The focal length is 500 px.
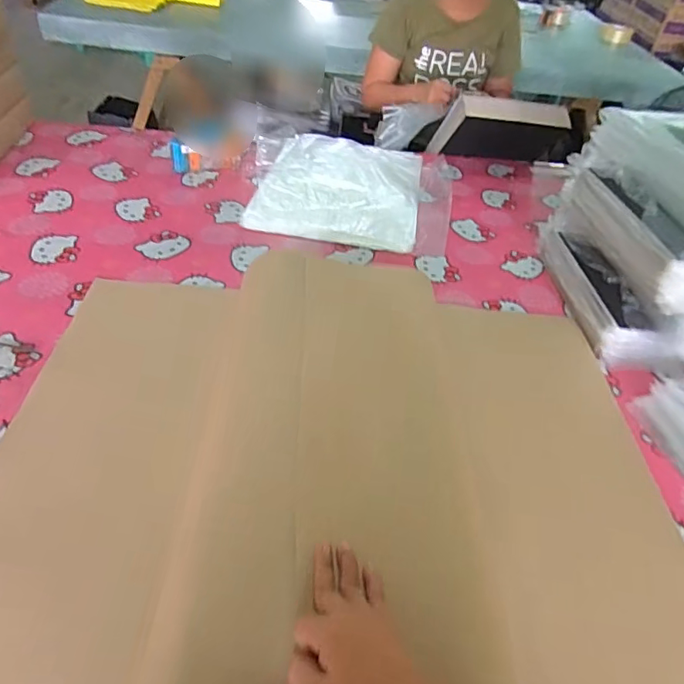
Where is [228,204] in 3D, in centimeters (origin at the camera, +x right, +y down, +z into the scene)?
(-22.0, -26.6, 95.7)

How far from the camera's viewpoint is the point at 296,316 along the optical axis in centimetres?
62.5

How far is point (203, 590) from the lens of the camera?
0.41 metres

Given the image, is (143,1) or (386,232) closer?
(386,232)

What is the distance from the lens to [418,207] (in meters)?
1.01

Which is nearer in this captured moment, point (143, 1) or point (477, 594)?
point (477, 594)

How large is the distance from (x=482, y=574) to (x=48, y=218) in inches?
34.90

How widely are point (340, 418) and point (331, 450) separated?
0.04 metres

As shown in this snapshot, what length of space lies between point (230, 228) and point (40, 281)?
1.035 feet

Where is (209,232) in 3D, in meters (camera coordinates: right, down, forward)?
(-0.236, -0.195, 0.886)

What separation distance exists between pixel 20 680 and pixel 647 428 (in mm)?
763

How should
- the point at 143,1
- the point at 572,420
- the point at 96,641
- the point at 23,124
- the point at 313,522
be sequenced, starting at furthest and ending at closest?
the point at 143,1 → the point at 23,124 → the point at 572,420 → the point at 96,641 → the point at 313,522

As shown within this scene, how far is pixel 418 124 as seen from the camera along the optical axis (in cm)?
123.7

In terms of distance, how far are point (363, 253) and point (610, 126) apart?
457mm

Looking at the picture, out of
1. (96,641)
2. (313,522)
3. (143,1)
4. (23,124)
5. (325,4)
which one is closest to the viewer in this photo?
(313,522)

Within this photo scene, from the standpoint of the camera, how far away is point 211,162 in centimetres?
106.5

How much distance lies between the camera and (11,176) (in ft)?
3.12

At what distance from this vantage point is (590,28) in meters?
2.33

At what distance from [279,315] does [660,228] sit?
0.54 metres

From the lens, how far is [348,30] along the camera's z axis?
2500 mm

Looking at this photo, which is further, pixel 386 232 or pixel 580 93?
pixel 580 93

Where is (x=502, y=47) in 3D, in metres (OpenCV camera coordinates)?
(0.447, -0.821, 1.383)

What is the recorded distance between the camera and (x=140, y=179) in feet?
3.29
